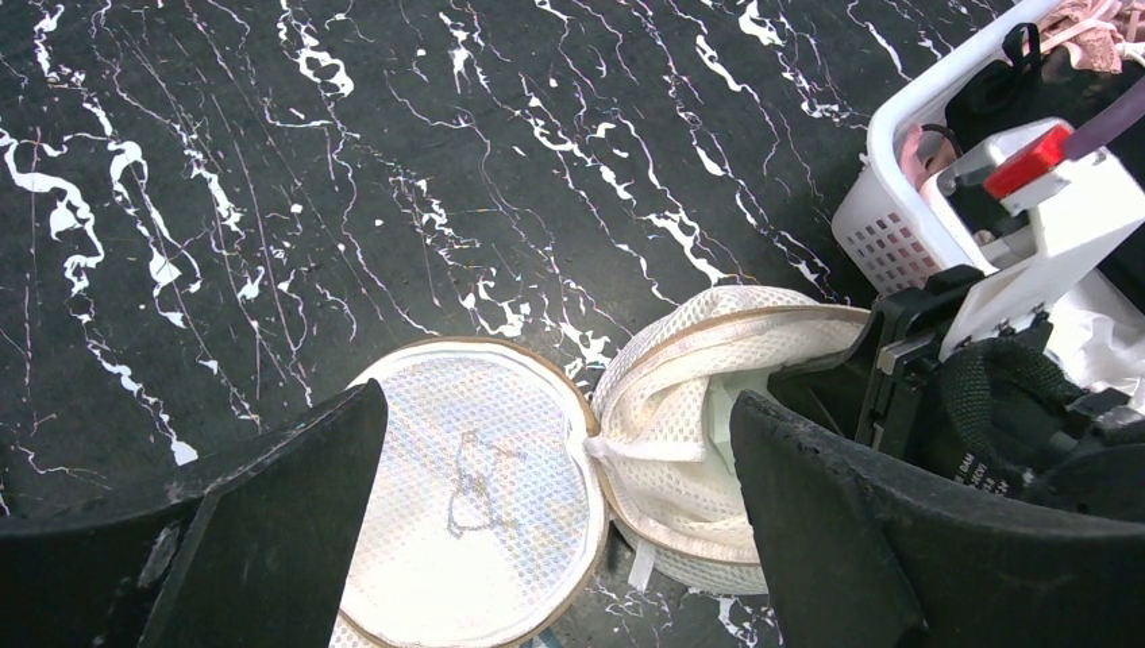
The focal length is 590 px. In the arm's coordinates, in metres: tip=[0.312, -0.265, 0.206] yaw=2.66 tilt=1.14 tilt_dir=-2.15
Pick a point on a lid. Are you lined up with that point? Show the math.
Lid: at (486, 519)
Where the gripper would land, going straight down: (494, 447)
Offset right in the image ≈ -0.004 m
Offset up in the image ≈ -0.037 m
Image right, in the arm's axes = (cos(yaw), sin(yaw)) = (cos(2.66), sin(2.66)) = (-0.886, 0.463)
Image up, in the arm's axes = (-sin(yaw), cos(yaw)) = (-0.463, -0.886)
Move = offset right · image right + offset up · image up = -0.004 · (-0.886, 0.463) + (-0.037) · (-0.463, -0.886) = (0.021, 0.031) m
Target = tip + move = (0.312, -0.265) + (0.021, 0.031) = (0.333, -0.234) m
Length of the move = √(0.021² + 0.031²) = 0.037 m
Lined up (within 0.02 m)? 0.037 ≥ 0.02, so no
